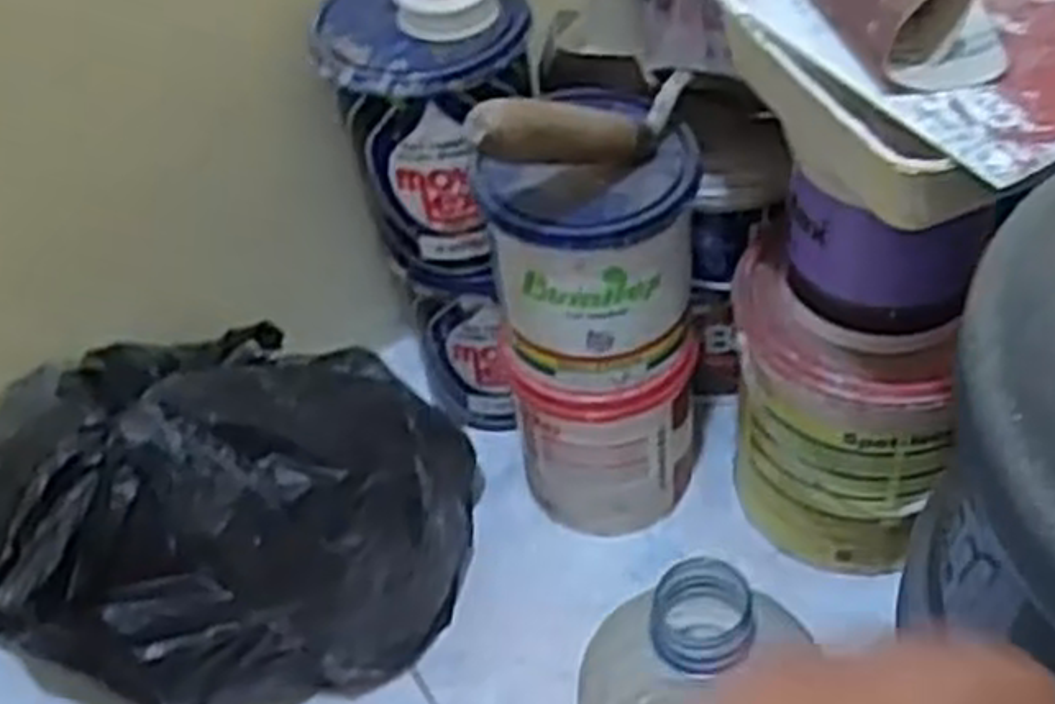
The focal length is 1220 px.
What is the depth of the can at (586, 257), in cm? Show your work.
Edge pixels: (681, 122), (567, 389)
Physical size ≈ 15.0 cm
Size in the image = √((681 - 567)² + (389 - 122)²) = 290 px
Distance from the camera = focal length × physical size / size in the image = 1220 × 15.0 / 290 = 63.1 cm
